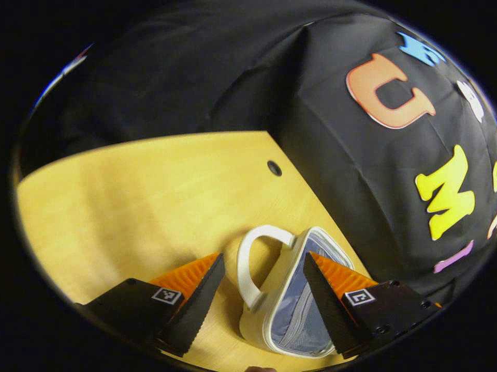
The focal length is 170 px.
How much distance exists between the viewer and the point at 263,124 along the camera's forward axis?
20.83 inches

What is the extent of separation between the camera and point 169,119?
0.478 m

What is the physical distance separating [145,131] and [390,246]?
1.029 m

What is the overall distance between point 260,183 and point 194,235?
0.189m

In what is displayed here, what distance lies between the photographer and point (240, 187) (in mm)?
281

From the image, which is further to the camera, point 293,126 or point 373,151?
point 293,126

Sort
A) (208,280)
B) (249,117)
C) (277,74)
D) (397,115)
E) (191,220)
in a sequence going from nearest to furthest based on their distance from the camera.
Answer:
(208,280) < (191,220) < (397,115) < (277,74) < (249,117)

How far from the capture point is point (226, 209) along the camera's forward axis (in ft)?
0.755

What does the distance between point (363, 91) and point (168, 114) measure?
62.7cm

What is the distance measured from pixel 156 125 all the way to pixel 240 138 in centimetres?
33.7

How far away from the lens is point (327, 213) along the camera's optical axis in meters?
0.490

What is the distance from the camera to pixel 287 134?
0.498 m

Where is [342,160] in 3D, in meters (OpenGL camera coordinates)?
(0.284, 0.092, -0.433)

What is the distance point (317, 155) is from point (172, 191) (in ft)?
1.421

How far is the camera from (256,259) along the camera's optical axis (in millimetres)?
199

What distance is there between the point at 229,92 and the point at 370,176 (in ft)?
1.808

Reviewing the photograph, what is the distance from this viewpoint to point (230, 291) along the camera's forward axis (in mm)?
150

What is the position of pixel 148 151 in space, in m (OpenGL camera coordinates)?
(-0.141, 0.054, -0.192)

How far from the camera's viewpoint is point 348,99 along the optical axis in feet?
1.190

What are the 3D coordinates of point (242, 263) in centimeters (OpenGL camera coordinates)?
(-0.7, -8.1, -13.7)

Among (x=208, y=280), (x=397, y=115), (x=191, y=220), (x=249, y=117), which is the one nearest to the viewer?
(x=208, y=280)

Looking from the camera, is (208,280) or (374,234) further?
(374,234)

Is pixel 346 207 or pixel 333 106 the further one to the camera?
pixel 346 207
